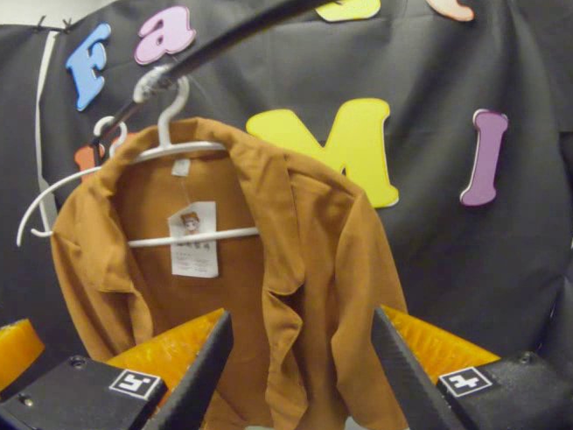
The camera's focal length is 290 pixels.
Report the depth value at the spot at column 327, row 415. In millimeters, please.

335 mm

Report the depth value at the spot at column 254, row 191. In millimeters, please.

233 mm

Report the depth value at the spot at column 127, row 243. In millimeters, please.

263 mm

